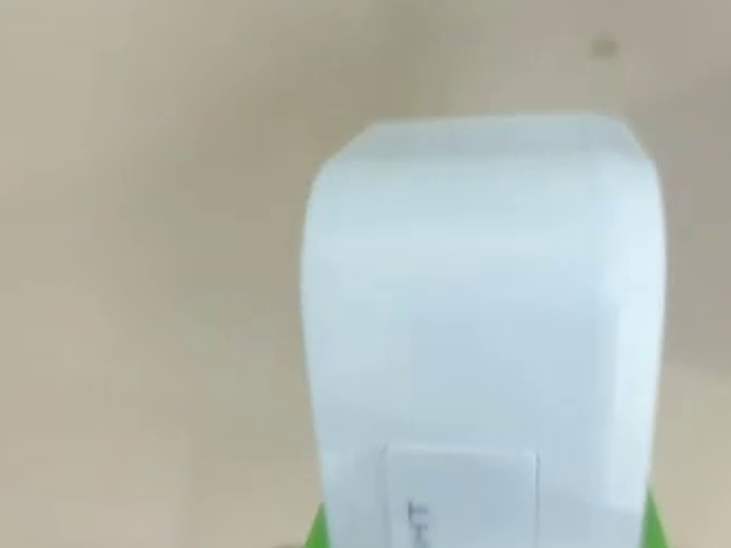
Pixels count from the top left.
**Question:** Can you tell how far point 580,86 is from the camera? Report lengths in inches.
**Answer:** 15.5 inches

**Question:** how far away is point 705,150 from the camera in this shot
Report lengths in inches.
**Answer:** 16.2 inches

**Question:** How far is point 701,33 from me, looking through this camera? Report lengths in inches.
**Answer:** 15.4 inches

**Question:** How much farther away does point 297,18 sit than point 328,235? Report lengths in inches.
**Answer:** 10.9 inches

**Question:** nearer the camera? point 431,426 or point 14,446
**Answer:** point 431,426

**Question:** How far from point 580,86 is point 297,18? Report lengths in inches.
**Answer:** 5.8 inches

**Question:** How far do you reckon point 705,150 is from point 14,446? Report lengths in inches.
**Answer:** 16.6 inches

